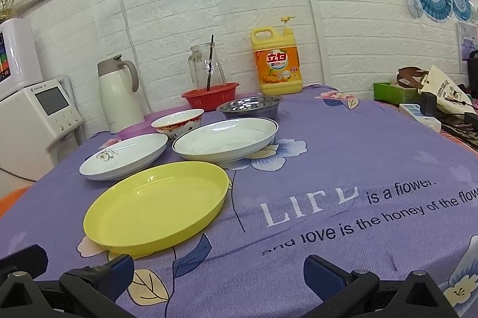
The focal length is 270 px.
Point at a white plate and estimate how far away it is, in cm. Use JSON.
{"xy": [224, 141], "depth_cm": 45.9}
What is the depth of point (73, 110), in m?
0.85
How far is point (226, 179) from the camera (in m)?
0.29
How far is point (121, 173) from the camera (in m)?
0.40
